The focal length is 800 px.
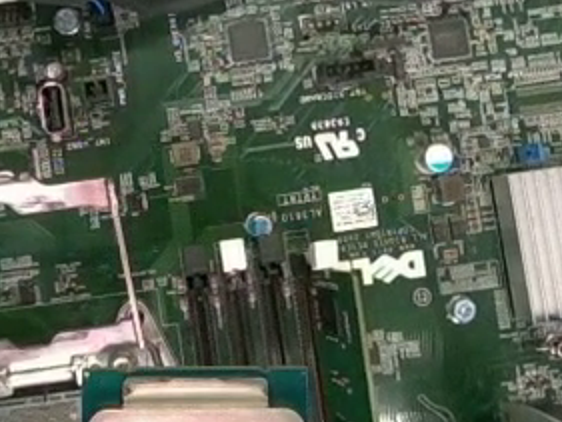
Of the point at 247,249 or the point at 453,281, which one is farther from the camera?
the point at 453,281

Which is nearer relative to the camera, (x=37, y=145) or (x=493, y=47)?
(x=37, y=145)

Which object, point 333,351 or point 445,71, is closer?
point 333,351

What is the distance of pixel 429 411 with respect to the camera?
0.239 metres

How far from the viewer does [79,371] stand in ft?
0.712

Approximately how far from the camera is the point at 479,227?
241 millimetres

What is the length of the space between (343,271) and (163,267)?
5.3 cm

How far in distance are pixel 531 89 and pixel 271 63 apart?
76 millimetres

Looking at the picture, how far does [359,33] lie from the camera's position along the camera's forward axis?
0.776 ft

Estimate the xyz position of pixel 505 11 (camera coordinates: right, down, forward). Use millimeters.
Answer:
(65, -59, 243)

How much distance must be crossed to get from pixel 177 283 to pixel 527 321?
0.097 m

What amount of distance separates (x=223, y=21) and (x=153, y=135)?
3.9cm

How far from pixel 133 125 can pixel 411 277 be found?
0.299ft

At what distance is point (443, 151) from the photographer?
23.1 cm

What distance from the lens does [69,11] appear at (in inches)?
8.72

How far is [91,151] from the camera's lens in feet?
0.737

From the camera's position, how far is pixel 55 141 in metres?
0.222

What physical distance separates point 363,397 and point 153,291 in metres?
0.064

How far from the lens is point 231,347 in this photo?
0.228 meters

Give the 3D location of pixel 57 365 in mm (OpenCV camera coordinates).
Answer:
(-62, 43, 216)

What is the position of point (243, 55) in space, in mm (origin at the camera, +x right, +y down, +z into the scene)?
(-11, -46, 231)
